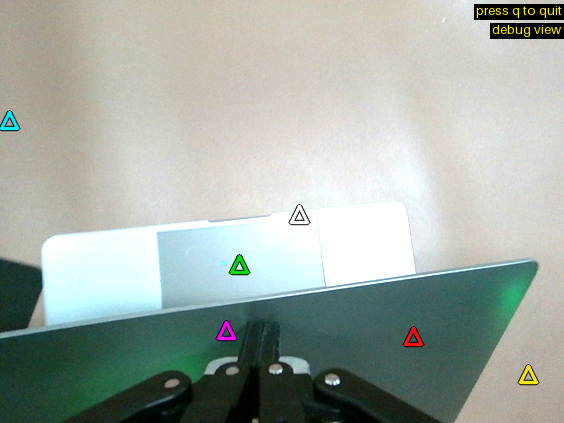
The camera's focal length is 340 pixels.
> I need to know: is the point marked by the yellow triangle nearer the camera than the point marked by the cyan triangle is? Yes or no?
no
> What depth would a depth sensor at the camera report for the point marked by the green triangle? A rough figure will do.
28 cm
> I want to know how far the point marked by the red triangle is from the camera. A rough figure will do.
19 cm
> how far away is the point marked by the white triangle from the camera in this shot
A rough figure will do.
30 cm
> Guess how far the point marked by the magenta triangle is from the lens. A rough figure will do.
16 cm
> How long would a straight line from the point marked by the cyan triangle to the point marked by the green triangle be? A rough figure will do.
22 cm
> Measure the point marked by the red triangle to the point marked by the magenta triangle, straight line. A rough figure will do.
10 cm
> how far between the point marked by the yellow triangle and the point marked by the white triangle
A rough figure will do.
26 cm
